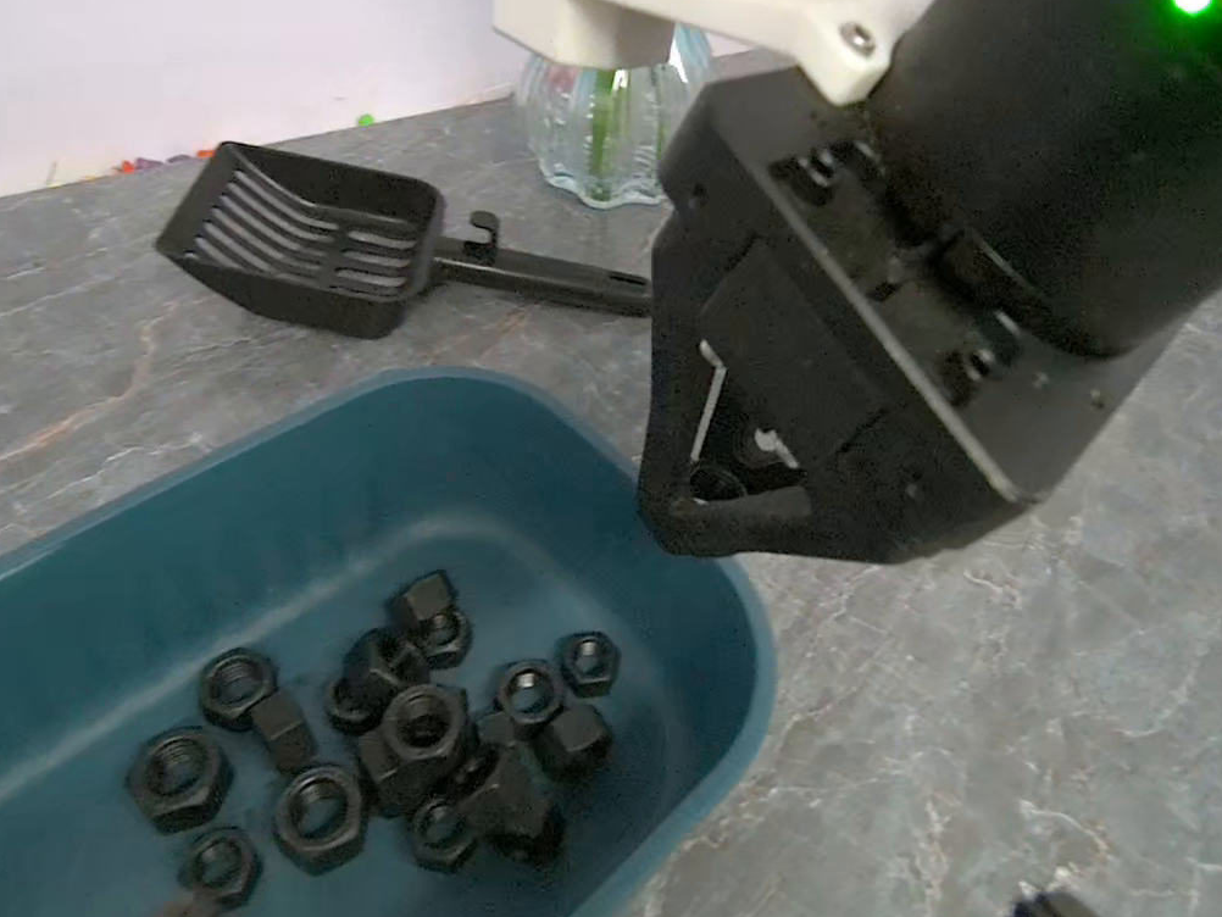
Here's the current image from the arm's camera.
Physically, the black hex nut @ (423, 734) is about 34 millimetres in length.
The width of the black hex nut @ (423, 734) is 24 millimetres.
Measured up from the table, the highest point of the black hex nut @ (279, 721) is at 23 millimetres.
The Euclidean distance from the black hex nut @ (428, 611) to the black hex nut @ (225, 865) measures 87 millimetres.
